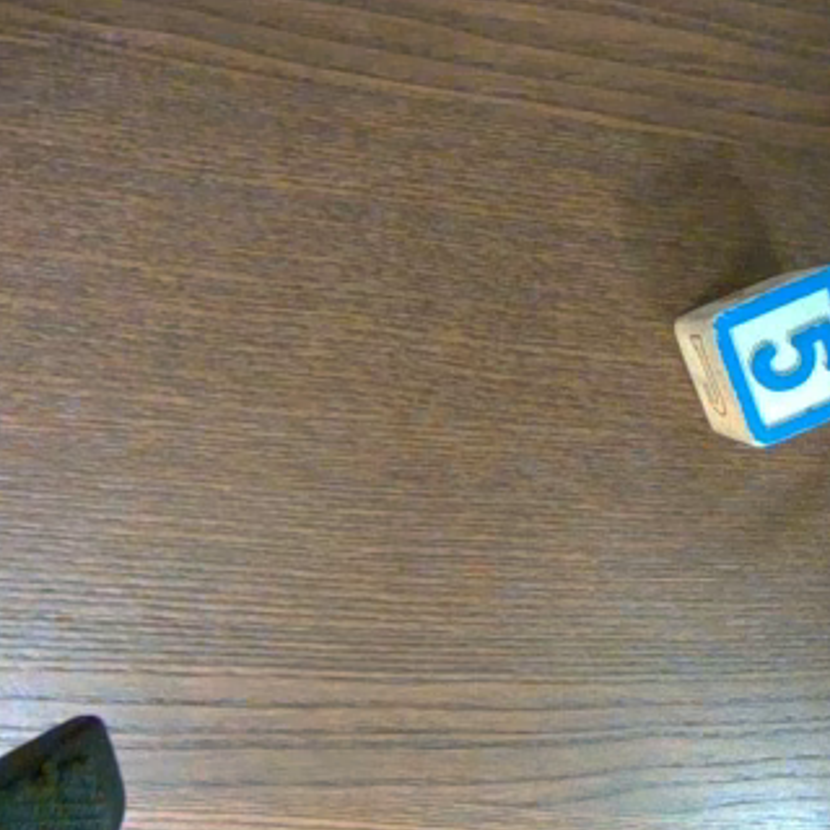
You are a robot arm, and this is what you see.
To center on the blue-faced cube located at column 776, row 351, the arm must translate right.
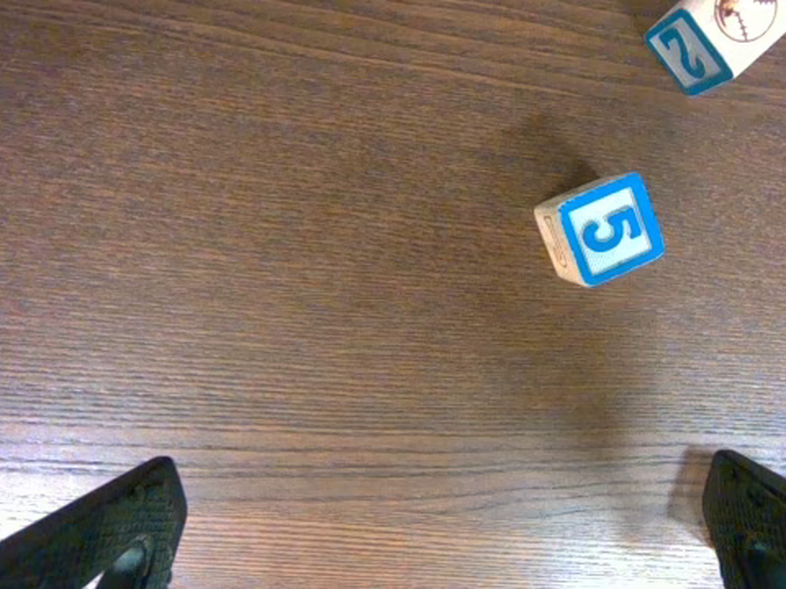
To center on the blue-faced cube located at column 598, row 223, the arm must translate right.
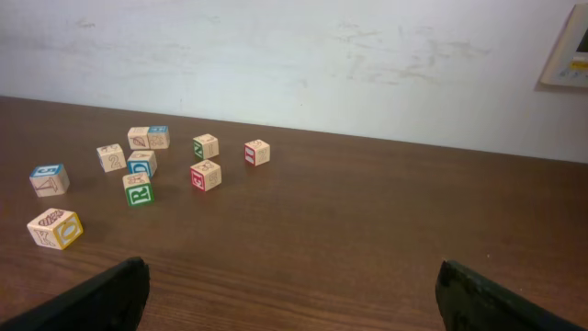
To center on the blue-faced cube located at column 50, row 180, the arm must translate left.
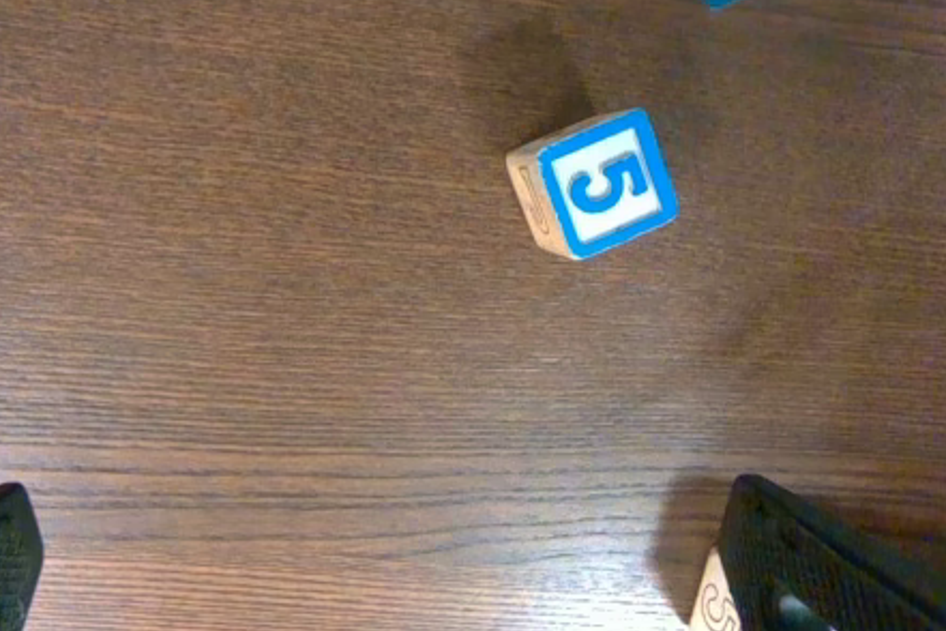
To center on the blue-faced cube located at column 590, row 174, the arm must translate right.
